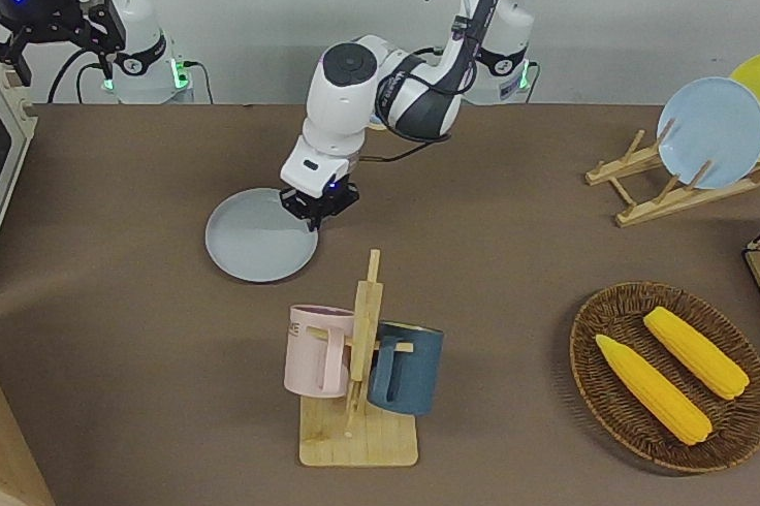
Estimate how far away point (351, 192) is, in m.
1.016
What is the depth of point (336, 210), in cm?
103.1
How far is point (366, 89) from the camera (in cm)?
79.1
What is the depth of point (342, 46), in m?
0.802
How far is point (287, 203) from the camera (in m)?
0.985
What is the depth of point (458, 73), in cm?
83.2
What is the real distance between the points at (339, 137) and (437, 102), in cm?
13.7
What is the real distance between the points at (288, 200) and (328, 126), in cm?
19.7
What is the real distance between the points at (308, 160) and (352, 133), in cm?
7.7
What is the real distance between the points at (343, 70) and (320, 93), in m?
0.041
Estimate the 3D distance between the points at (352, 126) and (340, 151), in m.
0.049
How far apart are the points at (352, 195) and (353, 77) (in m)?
0.269
